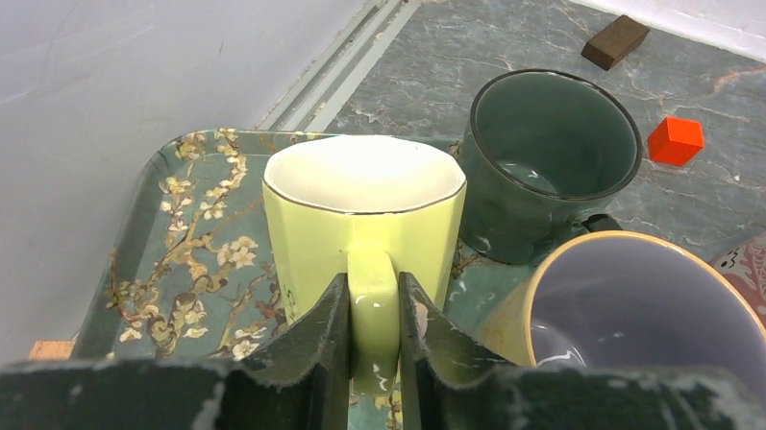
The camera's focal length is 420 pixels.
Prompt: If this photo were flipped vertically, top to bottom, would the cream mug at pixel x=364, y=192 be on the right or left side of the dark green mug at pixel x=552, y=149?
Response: Left

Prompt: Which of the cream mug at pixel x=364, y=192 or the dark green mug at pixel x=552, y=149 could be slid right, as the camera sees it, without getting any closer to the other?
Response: The dark green mug

